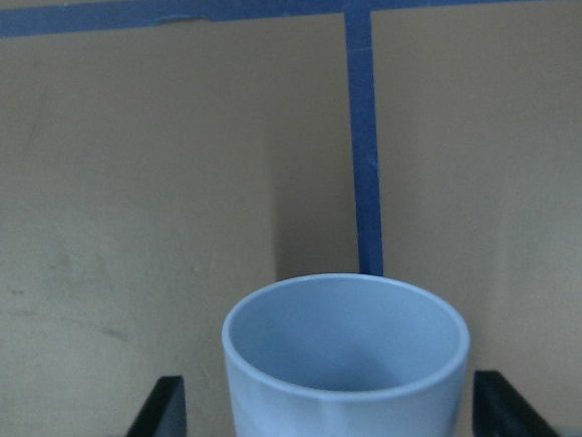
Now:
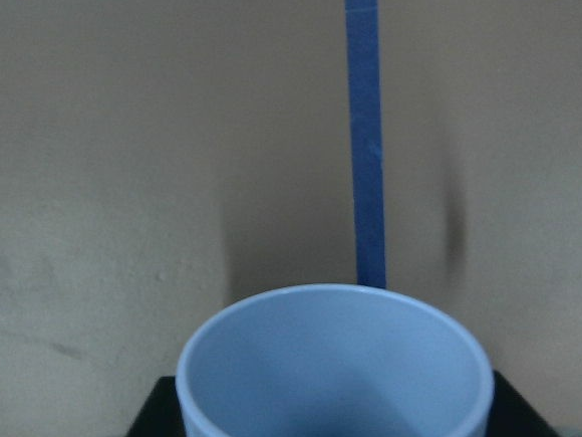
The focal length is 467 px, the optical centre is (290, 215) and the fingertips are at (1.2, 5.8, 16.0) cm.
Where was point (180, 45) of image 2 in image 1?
[213, 79]
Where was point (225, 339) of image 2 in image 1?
[253, 317]
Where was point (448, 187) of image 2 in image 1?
[432, 191]
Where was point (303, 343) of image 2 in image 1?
[317, 322]
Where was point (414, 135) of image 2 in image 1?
[404, 149]
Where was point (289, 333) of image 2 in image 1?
[306, 313]
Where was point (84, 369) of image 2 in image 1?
[129, 349]
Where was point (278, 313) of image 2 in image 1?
[294, 297]
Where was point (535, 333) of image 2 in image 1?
[510, 312]
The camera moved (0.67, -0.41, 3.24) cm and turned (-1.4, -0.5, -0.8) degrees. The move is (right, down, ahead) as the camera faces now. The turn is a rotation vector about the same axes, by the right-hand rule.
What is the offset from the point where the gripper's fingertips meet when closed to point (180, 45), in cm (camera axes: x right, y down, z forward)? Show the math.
In image 1: (213, 79)
Lens distortion: small
Without the rotation = (213, 79) rotated by (1.4, 0.5, 0.8) degrees = (219, 66)
Disparity in x = 219 - 180 = 39 px
Pixels from centre = 219 - 290 = -71 px
Depth = (focal length · move right - pixels from centre · move ahead) / disparity = (467 · 0.67 - (-71) · 3.24) / 39 = (312.89 - (-230.04)) / 39 = 542.93 / 39 = 13.9 cm
Right of the camera = (x - centre x) · depth / focal length = (180 - 290) · 13.9 / 467 = -3.3 cm
Down from the camera = (y - centre y) · depth / focal length = (45 - 215) · 13.9 / 467 = -5.1 cm
From the fingertips = (right, down, depth) - fingertips = (-3.3, -5.1, 13.9) - (1.2, 5.8, 16.0) = (-4.5, -10.9, -2.1) cm
Between the fingers? no
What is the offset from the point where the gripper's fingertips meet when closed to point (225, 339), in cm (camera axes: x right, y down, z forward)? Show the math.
In image 1: (253, 317)
Lens distortion: small
Without the rotation = (253, 317) rotated by (1.4, 0.5, 0.8) degrees = (256, 305)
Disparity in y = 305 - 339 = -34 px
Pixels from centre = 305 - 215 = 90 px
Depth = (focal length · move down - pixels from centre · move ahead) / disparity = (467 · (-0.41) - 90 · 3.24) / (-34) = (-191.47 - 291.6) / (-34) = -483.07 / (-34) = 14.2 cm
Right of the camera = (x - centre x) · depth / focal length = (225 - 290) · 14.2 / 467 = -2.0 cm
Down from the camera = (y - centre y) · depth / focal length = (339 - 215) · 14.2 / 467 = 3.8 cm
From the fingertips = (right, down, depth) - fingertips = (-2.0, 3.8, 14.2) - (1.2, 5.8, 16.0) = (-3.2, -2.0, -1.8) cm
Between the fingers? no
